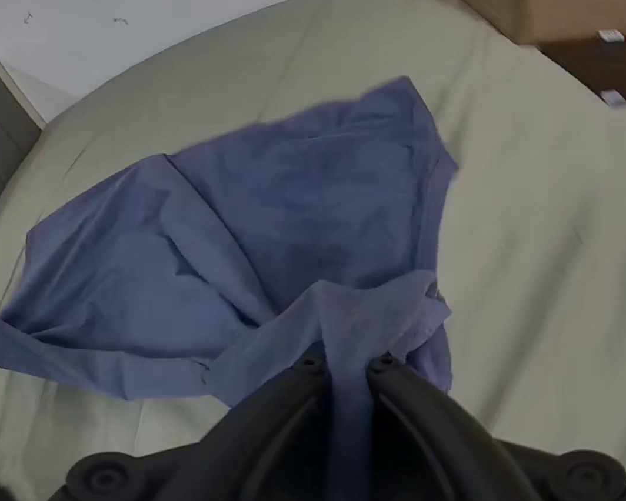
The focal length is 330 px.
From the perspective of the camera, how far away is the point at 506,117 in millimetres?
294

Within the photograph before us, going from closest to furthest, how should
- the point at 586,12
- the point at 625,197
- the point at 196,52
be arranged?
the point at 625,197
the point at 586,12
the point at 196,52

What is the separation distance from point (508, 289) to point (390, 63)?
35.4 centimetres

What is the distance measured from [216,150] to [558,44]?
0.504 meters

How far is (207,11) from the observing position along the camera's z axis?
31.27 inches

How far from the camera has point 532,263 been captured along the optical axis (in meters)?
0.215

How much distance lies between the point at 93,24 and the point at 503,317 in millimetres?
1279

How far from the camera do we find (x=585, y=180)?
0.747ft

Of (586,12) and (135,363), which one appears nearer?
(135,363)

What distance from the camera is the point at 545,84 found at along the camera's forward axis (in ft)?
0.986

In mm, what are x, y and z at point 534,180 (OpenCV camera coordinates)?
(195, -57, 247)

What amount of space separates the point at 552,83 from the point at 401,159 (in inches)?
9.57

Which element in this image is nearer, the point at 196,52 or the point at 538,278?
the point at 538,278

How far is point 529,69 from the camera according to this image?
323 millimetres

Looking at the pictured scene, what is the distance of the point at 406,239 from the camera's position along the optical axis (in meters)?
0.241

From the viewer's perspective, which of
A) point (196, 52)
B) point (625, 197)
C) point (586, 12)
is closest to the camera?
point (625, 197)

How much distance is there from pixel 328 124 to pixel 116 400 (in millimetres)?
344

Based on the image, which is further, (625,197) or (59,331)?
(59,331)

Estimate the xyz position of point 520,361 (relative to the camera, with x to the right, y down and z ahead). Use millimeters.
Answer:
(134, 78, 186)

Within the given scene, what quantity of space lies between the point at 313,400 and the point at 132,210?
34.8cm

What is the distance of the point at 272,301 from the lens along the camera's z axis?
9.56 inches

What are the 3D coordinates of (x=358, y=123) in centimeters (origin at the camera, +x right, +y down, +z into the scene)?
(4.4, -12.4, 30.9)

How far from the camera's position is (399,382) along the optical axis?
83 millimetres
